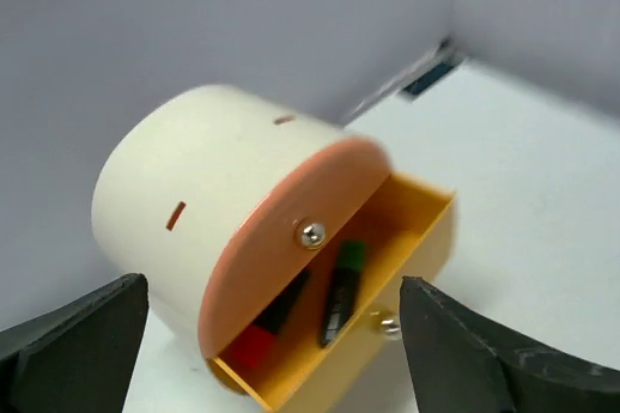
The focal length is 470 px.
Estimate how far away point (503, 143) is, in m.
0.633
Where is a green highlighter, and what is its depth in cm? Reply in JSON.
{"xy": [351, 259], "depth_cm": 42.6}
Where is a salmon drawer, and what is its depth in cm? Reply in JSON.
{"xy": [231, 195], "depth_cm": 32.4}
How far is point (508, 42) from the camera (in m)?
0.694
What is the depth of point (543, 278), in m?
0.504
